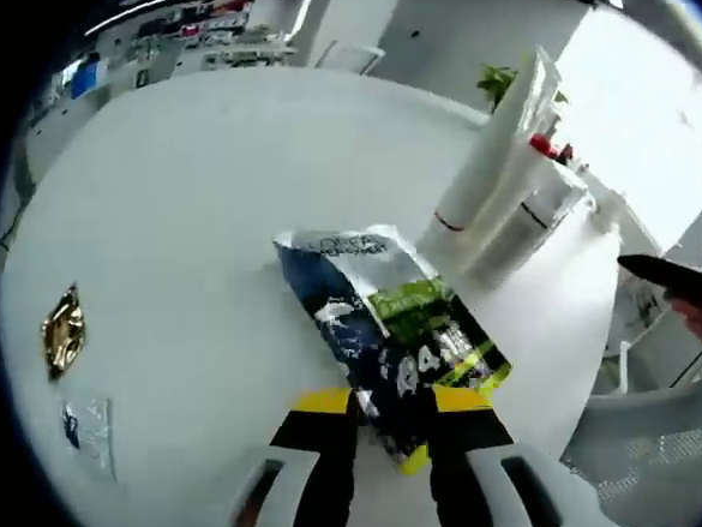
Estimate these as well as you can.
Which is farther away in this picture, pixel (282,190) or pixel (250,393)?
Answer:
When pixel (282,190) and pixel (250,393) are compared by camera distance, the farther is pixel (282,190).
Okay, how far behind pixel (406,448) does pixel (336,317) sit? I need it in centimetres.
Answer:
Compared with pixel (406,448), pixel (336,317) is farther from the lens by 4.3 cm.
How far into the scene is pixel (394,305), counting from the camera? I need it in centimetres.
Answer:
In this image, the depth of pixel (394,305) is roughly 15.7 cm.
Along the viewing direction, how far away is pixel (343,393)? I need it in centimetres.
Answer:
Pixel (343,393) has a depth from the camera of 9.5 cm.
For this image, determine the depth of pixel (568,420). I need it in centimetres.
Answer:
Measured from the camera, pixel (568,420) is 12.3 cm away.
